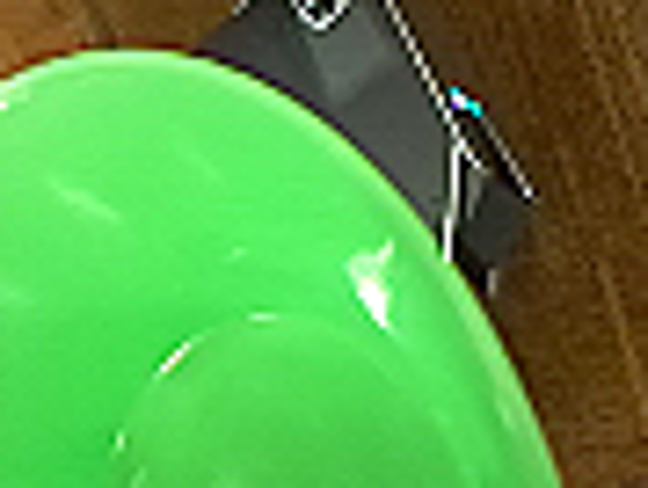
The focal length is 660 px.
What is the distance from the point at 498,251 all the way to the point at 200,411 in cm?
48.6

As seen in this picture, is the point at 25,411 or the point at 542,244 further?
the point at 542,244

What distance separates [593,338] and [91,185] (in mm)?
764

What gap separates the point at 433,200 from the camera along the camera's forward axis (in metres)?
0.58

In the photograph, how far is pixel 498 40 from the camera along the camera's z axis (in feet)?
2.77

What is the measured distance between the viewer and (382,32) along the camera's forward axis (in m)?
0.60

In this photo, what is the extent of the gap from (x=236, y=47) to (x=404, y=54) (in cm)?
18.7

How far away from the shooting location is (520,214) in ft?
2.08

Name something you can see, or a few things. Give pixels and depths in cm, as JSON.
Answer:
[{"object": "glossy green bowl", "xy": [156, 396], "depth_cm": 21.2}]

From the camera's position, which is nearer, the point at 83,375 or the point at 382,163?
the point at 83,375

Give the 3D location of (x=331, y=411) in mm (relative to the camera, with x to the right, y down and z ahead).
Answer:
(2, 49, 191)

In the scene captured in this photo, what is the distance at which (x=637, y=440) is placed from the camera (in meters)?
0.80

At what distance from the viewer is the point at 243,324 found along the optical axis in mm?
205

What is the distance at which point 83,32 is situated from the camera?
113.8 cm

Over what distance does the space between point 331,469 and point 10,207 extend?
118 millimetres

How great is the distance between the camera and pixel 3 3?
1.22 metres

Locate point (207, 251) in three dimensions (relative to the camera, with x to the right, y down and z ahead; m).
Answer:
(-0.033, 0.002, 0.196)

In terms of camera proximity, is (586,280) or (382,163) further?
(586,280)
